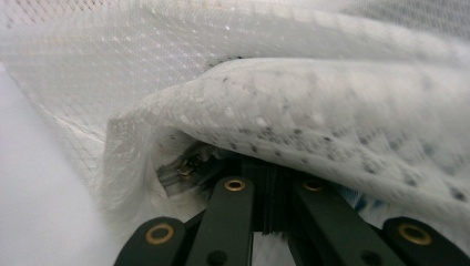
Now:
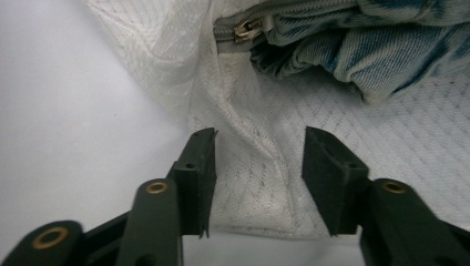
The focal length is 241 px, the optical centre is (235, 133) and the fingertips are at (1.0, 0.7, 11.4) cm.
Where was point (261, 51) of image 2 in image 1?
[209, 185]
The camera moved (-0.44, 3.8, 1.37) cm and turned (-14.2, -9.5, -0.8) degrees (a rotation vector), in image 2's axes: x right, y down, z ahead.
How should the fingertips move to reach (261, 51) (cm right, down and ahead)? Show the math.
Same point in image 1: (209, 185)
Lens distortion: small
With the camera's turn undone = (209, 185) rotated by (14.2, 9.5, 0.8) degrees = (249, 124)
Disparity in y = 124 − 51 = 73 px
Pixels from centre = 124 − 133 = -9 px
Depth = (focal length × move down − pixels from centre × move ahead) / disparity = (241 × 3.8 − (-9) × 1.37) / 73 = (915.8 − (-12.33)) / 73 = 928.13 / 73 = 12.7 cm
Right of the camera = (x − centre x) × depth / focal length = (261 − 235) × 12.7 / 241 = 1.4 cm
Down from the camera = (y − centre y) × depth / focal length = (51 − 133) × 12.7 / 241 = -4.3 cm
Offset = (right, down, depth) − fingertips = (1.4, -4.3, 12.7) − (1.0, 0.7, 11.4) = (0.4, -5.0, 1.3) cm
Between the fingers? no
